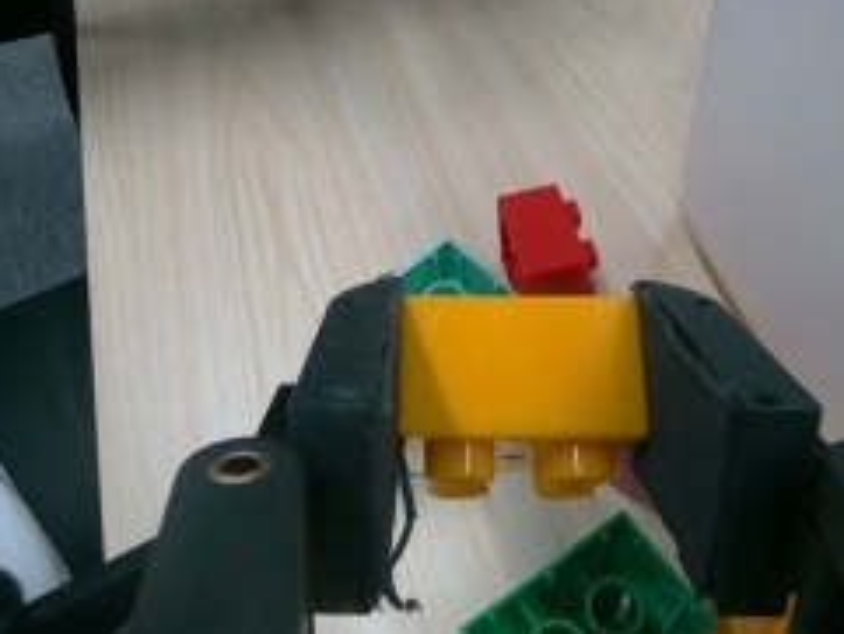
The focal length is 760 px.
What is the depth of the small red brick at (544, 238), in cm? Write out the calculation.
Real size ~ 2.3 cm
Endpoints: (502, 238), (583, 238)
Size in the image = 583 - 502 = 81 px
Depth = focal length * real size / size in the image = 760 * 2.3 / 81 = 21.6 cm
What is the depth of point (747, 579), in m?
0.077
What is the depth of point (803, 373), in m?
0.195
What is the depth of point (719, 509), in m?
0.075
